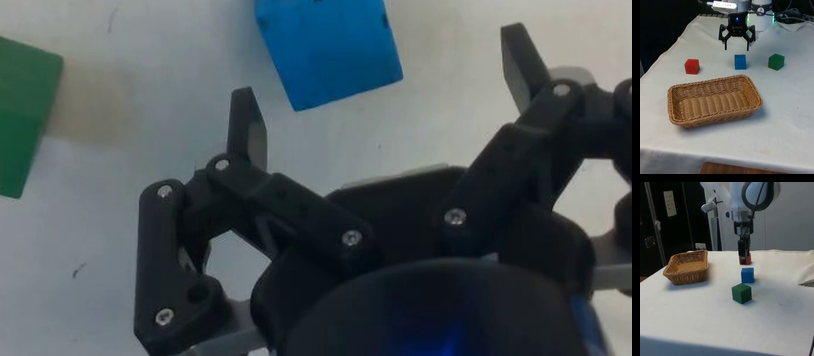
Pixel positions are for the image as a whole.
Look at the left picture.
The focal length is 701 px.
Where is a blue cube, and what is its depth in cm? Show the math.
Position in the image: (325, 16)
Opposite edges: (262, 39), (383, 1)
Apparent size = √((383 - 262)² + (39 - 1)²) = 127 px
True size ≈ 4.9 cm
Distance from the camera = focal length · true size / apparent size = 701 · 4.9 / 127 = 27.0 cm
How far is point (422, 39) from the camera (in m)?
0.34
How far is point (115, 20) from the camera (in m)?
0.32
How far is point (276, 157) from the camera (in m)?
0.38
